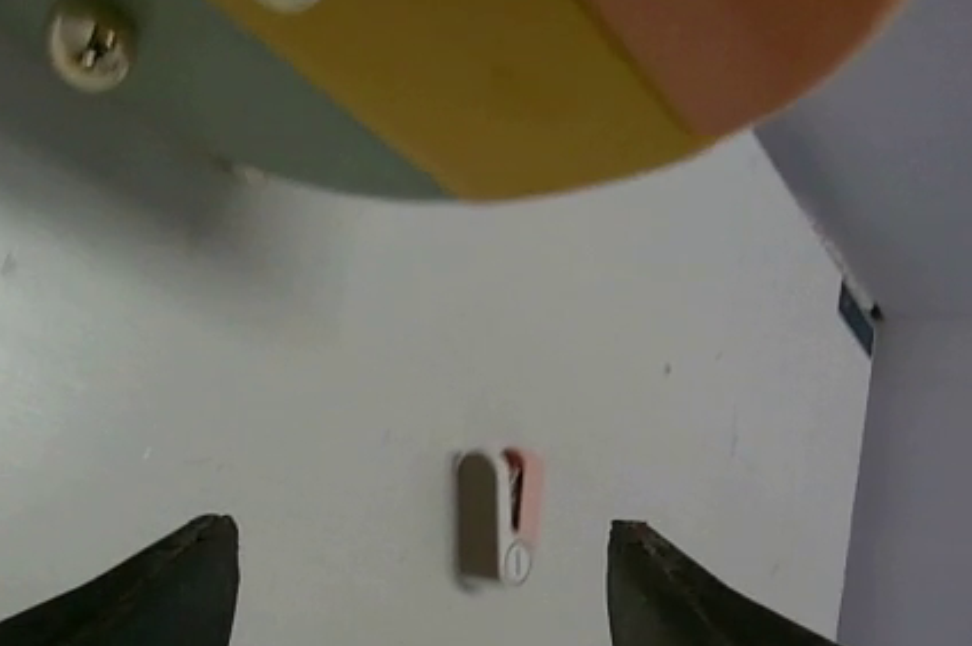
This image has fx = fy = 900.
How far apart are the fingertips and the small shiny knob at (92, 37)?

roughly 6.4 inches

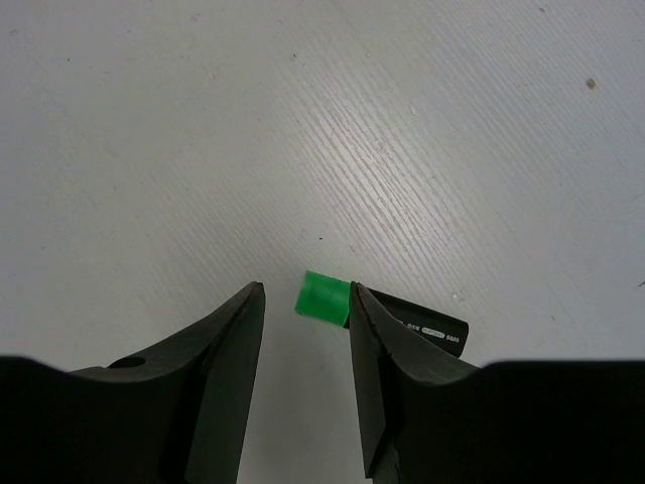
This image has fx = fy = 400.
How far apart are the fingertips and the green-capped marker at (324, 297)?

roughly 3.5 inches

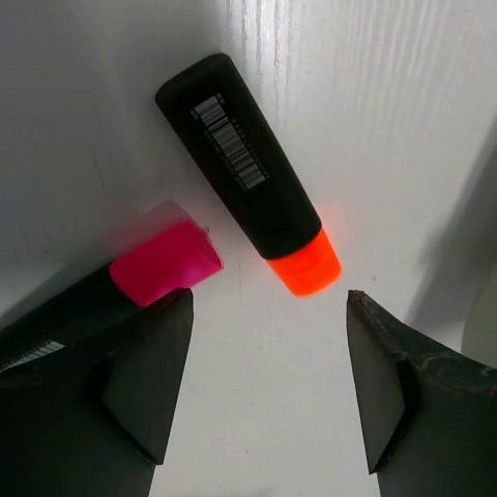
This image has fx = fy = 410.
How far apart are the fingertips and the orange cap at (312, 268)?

roughly 1.1 inches

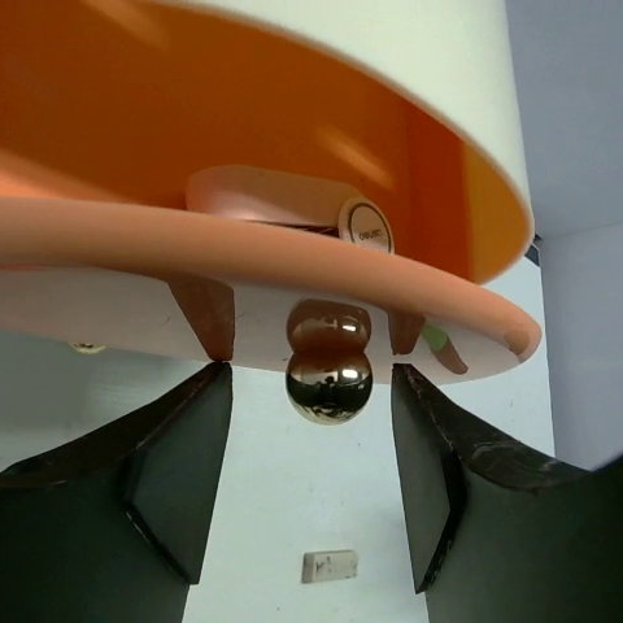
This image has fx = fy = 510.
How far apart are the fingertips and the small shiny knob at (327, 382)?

roughly 1.2 inches

